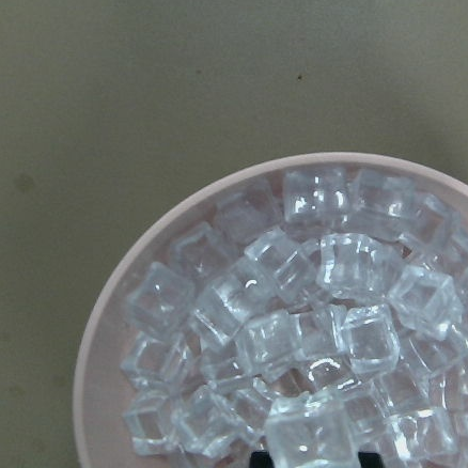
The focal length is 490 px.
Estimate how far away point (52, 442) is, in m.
0.291
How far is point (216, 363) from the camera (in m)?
0.225
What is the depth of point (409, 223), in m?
0.204
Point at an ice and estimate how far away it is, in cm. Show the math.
Location: (307, 427)
Opposite edges: (267, 441), (349, 427)
Apparent size = sqrt((349 - 267)^2 + (441 - 427)^2) = 83 px
Real size: about 2.5 cm
Depth = focal length * real size / apparent size = 490 * 2.5 / 83 = 14.8 cm
